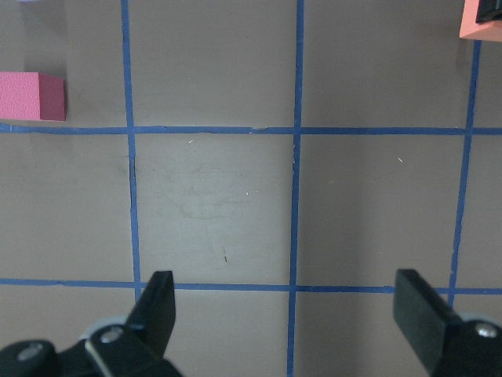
1. Q: in the tool frame, how should the end effector translate to align with the orange block?
Right by 231 millimeters, up by 161 millimeters.
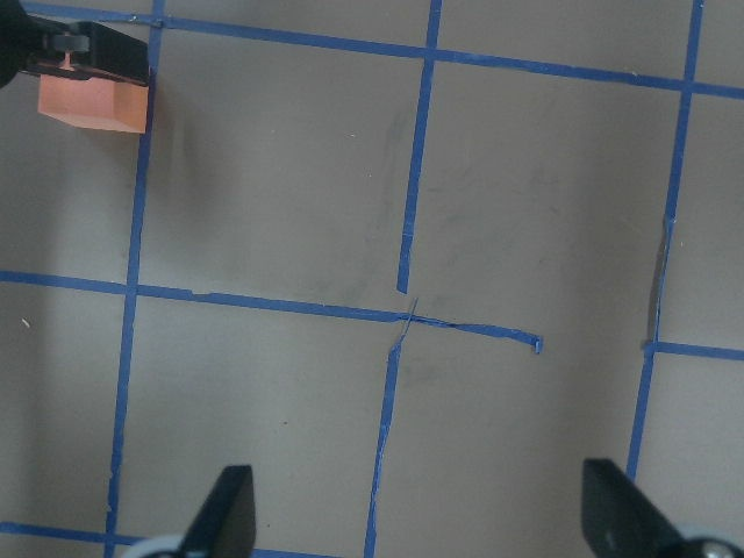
2. Q: in the tool frame, how should the end effector translate to align with the orange block?
Left by 230 millimeters, up by 167 millimeters.
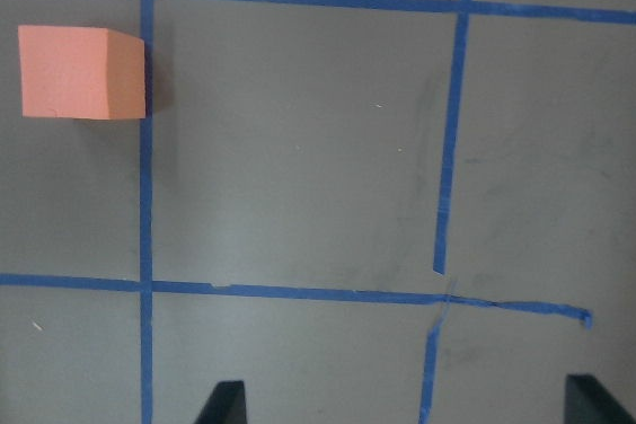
3. Q: in the tool frame, how should the end effector translate to align with the orange block?
Left by 202 millimeters, up by 124 millimeters.
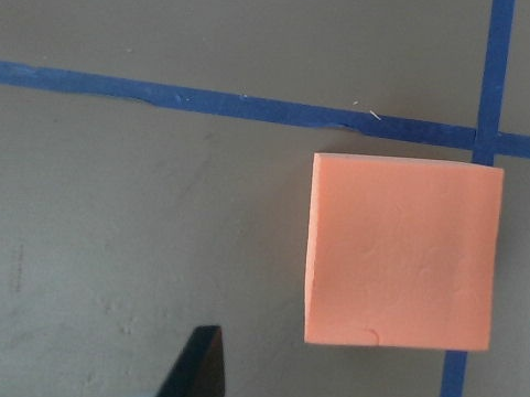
4. Q: in the tool frame, how should the end effector translate to align with the orange block?
Right by 9 millimeters, up by 30 millimeters.
